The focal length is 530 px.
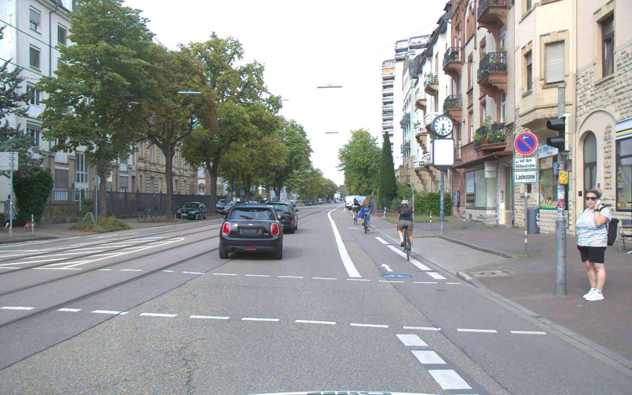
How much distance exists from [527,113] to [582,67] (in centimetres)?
299

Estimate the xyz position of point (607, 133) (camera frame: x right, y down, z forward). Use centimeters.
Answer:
(935, -190, 1738)

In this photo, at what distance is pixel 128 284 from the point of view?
945 cm

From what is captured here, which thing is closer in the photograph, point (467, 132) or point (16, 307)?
point (16, 307)

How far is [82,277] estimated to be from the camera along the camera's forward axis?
10.5 m

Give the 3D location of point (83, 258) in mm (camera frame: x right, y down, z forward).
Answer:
(-6234, 1596, 13943)

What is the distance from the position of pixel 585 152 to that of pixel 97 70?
24.0 m

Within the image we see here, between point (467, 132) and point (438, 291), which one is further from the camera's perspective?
point (467, 132)

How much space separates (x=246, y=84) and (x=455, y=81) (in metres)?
21.1

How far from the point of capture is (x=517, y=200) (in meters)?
27.9

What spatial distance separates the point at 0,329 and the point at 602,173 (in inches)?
690

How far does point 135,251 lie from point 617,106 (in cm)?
1550

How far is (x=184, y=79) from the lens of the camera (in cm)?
3907

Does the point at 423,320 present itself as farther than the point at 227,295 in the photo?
No

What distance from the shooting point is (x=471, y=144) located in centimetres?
3665

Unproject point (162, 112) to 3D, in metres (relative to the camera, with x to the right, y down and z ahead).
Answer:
(-11.20, -5.49, 37.57)

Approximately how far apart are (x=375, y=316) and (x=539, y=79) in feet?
53.9

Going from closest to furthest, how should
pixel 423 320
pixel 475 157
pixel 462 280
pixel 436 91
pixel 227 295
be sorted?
pixel 423 320 → pixel 227 295 → pixel 462 280 → pixel 475 157 → pixel 436 91

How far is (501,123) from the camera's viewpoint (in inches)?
1141

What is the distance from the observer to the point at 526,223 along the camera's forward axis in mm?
25703

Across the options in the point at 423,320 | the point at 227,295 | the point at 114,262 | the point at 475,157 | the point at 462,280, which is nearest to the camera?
the point at 423,320

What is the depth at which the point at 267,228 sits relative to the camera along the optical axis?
13.6m

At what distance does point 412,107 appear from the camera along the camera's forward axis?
6821 centimetres
